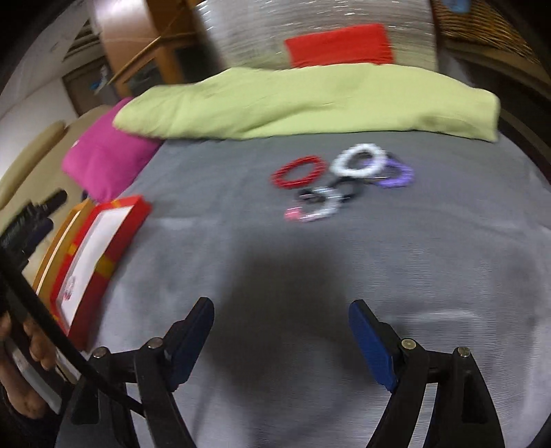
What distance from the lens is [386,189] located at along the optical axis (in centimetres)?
19.9

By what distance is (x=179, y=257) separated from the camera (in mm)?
218

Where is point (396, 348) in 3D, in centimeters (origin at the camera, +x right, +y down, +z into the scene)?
(4.6, 4.2, 6.6)

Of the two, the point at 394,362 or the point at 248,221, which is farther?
the point at 248,221

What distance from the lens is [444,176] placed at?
0.193 metres

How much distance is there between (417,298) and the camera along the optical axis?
0.126m

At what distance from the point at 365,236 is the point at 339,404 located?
0.133 meters

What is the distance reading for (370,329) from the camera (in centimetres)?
8.1

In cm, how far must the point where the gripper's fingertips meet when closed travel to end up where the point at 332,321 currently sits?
4.0

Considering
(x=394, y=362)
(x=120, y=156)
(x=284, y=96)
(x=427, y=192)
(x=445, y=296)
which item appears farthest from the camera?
(x=120, y=156)

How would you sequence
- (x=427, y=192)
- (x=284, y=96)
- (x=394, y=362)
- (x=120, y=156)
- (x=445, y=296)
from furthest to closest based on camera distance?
(x=120, y=156) → (x=284, y=96) → (x=427, y=192) → (x=445, y=296) → (x=394, y=362)

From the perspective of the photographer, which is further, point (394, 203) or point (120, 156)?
point (120, 156)

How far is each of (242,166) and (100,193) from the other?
1.337 ft

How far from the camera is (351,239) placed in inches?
6.85

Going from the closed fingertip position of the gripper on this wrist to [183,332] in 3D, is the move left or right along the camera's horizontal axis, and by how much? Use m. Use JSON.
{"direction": "left", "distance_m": 0.042}

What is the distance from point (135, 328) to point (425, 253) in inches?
11.20

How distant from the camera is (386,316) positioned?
0.126m

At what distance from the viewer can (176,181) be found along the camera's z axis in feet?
1.122

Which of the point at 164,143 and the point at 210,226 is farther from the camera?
the point at 164,143

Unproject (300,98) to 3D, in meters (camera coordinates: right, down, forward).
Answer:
(0.036, -0.249, 0.304)

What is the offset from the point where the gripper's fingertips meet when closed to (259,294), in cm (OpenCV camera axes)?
(-1.7, 0.5, 3.5)

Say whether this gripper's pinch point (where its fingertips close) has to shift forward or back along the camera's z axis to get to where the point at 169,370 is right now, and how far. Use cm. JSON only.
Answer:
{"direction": "back", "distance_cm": 6.9}

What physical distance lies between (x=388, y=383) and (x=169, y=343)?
0.281 feet

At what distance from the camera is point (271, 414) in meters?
0.104

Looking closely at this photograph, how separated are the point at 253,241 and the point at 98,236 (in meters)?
0.368

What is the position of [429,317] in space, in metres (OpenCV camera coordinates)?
(0.106, 0.053, 0.115)

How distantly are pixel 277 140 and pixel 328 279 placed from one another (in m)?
0.274
